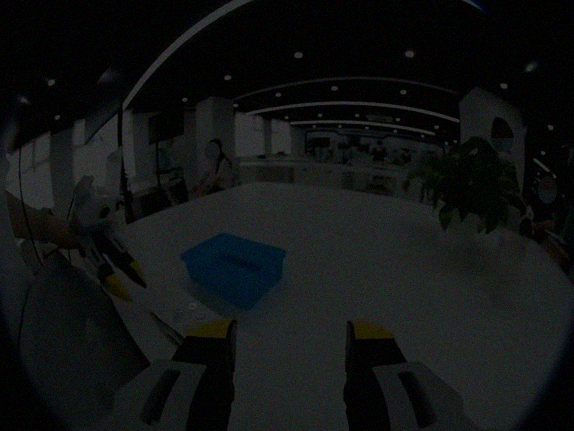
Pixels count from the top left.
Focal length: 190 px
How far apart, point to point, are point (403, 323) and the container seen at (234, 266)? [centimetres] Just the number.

33.1

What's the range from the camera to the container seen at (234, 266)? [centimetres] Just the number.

37.5

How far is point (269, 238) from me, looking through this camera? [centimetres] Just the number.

50.0

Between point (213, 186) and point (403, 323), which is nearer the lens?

point (403, 323)

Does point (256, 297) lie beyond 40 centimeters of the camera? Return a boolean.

False

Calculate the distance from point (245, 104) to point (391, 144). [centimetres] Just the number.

427.6

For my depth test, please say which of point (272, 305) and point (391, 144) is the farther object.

point (391, 144)

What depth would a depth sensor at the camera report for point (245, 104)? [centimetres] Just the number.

438.9

